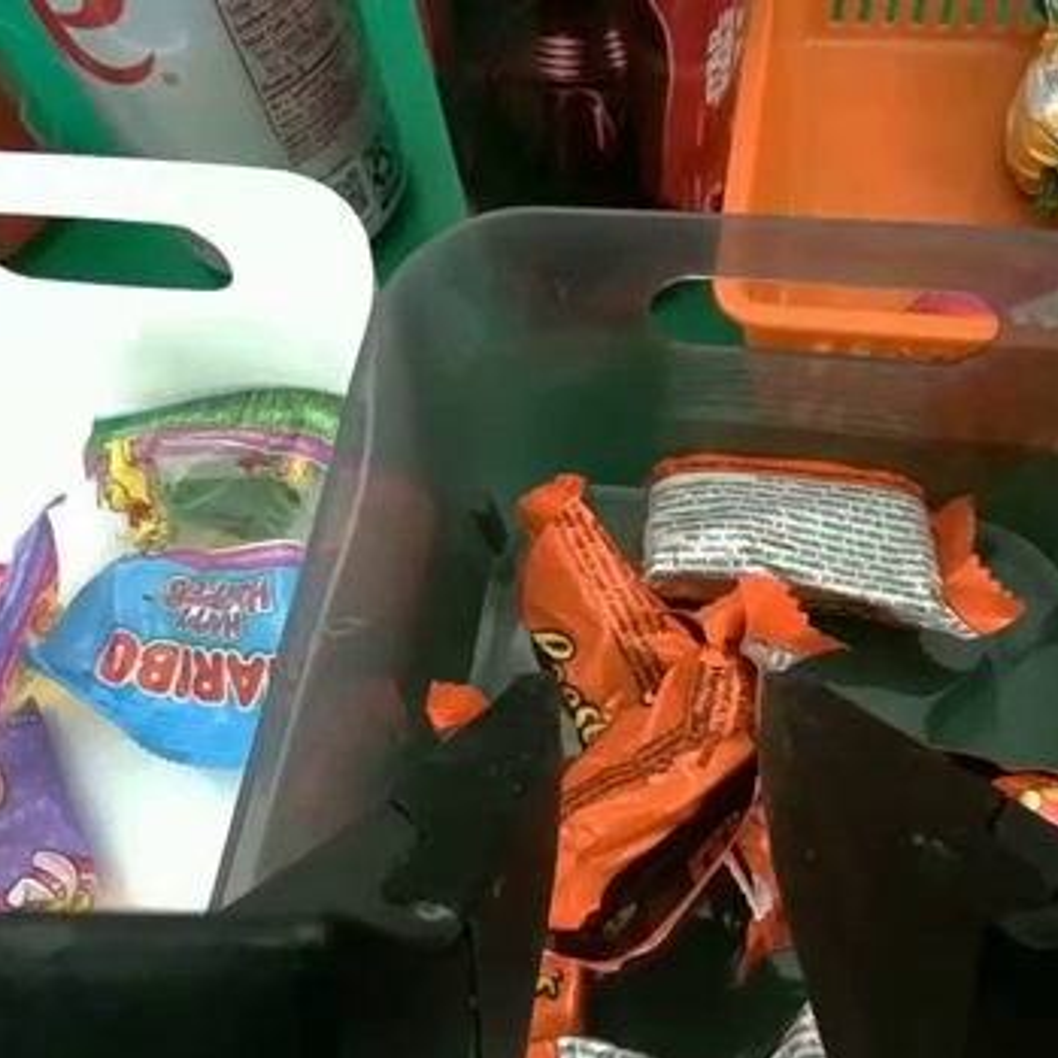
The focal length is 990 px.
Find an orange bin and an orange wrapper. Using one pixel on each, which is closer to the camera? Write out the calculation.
Orange bin: at (883, 77), depth ~ 26.2 cm
Orange wrapper: at (829, 525), depth ~ 18.8 cm
Comparison: 18.8 < 26.2
Closer: orange wrapper
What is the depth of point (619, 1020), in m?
0.169
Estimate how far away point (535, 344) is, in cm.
17.5
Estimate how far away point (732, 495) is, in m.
0.193
